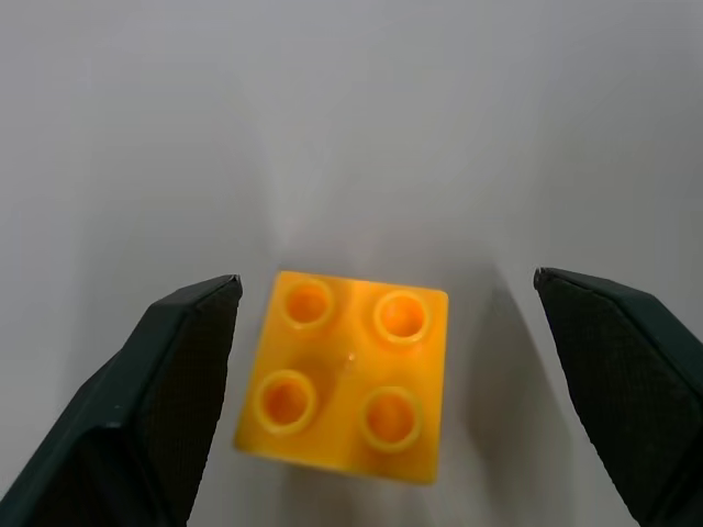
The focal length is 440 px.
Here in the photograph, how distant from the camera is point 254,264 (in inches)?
5.00

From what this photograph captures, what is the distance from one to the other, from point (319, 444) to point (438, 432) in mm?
23

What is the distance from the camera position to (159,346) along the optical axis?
6.4 cm

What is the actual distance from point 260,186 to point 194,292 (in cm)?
6.7

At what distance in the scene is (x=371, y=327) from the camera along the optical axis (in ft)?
0.297

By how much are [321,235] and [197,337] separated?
0.212 feet

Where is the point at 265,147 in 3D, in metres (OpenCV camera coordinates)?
(-0.029, -0.040, 0.146)

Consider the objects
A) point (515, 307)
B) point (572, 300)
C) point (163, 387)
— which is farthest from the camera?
point (515, 307)

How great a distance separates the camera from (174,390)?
6.4 cm

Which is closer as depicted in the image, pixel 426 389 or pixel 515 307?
pixel 426 389

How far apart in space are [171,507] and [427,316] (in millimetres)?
56

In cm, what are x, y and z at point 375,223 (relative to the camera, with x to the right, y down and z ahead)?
(0.7, -1.3, 13.2)

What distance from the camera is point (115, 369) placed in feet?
0.199

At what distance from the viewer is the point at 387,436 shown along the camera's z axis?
0.265 ft

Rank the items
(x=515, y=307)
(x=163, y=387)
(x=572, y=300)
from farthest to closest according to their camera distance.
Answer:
1. (x=515, y=307)
2. (x=572, y=300)
3. (x=163, y=387)

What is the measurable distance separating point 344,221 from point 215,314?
0.202ft

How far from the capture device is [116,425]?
0.054 metres

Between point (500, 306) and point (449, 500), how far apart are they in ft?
0.164

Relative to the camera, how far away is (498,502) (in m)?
0.096

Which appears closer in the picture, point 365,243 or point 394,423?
point 394,423

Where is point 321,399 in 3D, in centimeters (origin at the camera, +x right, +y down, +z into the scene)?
(-0.6, 2.6, 8.3)

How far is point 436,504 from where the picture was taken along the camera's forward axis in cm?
9.5

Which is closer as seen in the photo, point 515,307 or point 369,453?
point 369,453
